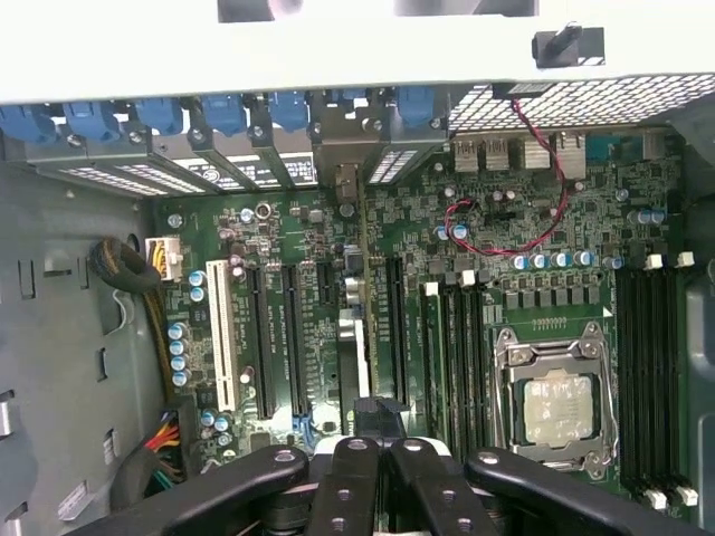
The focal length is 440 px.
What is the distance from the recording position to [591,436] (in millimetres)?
273

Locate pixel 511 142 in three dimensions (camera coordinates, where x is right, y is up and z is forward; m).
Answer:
(0.087, 0.074, 0.246)

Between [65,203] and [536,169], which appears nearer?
[65,203]

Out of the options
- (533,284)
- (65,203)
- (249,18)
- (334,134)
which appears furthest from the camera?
(533,284)

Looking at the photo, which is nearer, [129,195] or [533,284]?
[129,195]

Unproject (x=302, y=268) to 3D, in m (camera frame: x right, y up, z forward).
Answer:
(-0.032, 0.003, 0.261)

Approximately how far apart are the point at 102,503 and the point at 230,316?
10.6 centimetres

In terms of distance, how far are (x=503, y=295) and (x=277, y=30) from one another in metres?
0.207

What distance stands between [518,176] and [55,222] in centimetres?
23.7

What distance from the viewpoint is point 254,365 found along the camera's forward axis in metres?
0.260

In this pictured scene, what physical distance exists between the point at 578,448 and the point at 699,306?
117 mm

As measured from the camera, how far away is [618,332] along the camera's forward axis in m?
0.273

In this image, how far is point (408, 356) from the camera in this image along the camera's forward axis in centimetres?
26.6

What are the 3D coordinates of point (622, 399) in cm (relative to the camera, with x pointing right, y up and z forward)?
(16.7, -7.9, 27.3)

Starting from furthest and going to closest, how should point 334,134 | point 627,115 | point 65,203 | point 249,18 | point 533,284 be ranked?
point 533,284, point 249,18, point 627,115, point 65,203, point 334,134

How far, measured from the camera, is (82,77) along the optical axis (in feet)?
0.346

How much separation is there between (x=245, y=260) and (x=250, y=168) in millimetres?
82

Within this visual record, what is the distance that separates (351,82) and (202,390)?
0.208m

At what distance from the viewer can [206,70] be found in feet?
0.351

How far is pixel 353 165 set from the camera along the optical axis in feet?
0.620

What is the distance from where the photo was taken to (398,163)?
19.3 centimetres

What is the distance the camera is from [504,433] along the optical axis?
0.270m
